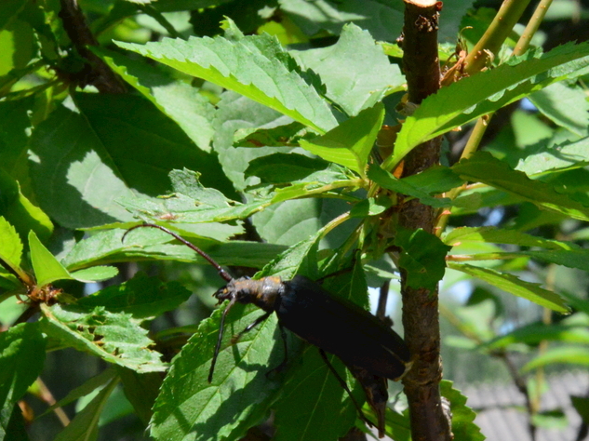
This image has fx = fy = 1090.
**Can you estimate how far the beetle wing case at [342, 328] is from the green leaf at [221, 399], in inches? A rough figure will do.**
About 1 inch, straight-line.

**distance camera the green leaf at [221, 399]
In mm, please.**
Roughly 179 millimetres from the viewpoint.

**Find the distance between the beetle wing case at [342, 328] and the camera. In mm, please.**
Depth: 182 millimetres.

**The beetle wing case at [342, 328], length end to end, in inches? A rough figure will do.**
Around 1 inch long.

